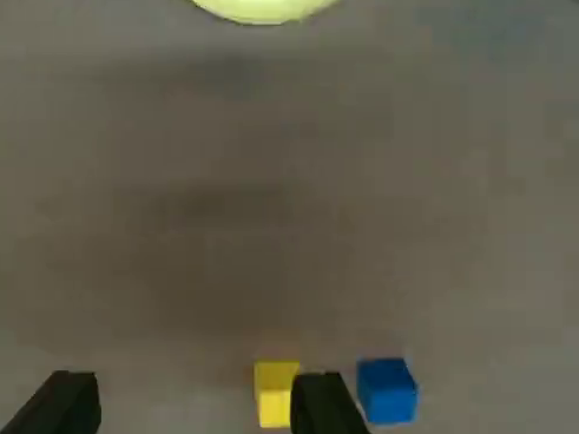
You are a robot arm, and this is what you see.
How far should the jaws open to grab the blue cube at (387, 387)? Round it.
Answer: 7 centimeters
the depth at the yellow cube at (275, 375)? Round it.
Answer: 49 centimeters
